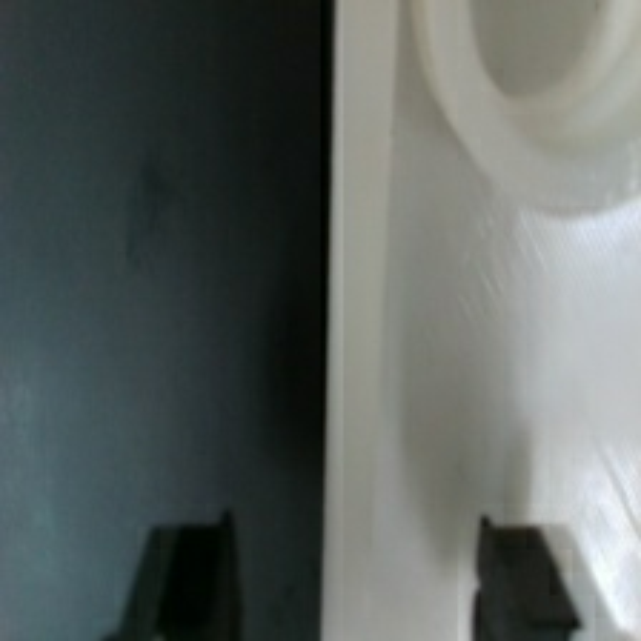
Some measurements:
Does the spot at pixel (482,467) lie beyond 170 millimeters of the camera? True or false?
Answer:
False.
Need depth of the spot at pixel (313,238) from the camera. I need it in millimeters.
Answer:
84 millimeters.
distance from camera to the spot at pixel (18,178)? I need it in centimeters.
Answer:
8.7 centimeters.
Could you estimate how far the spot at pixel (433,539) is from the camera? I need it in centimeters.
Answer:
9.3 centimeters.
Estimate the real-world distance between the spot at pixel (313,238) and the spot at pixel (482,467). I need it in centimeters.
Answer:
4.2 centimeters.
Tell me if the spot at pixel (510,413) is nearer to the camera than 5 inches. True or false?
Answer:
True.
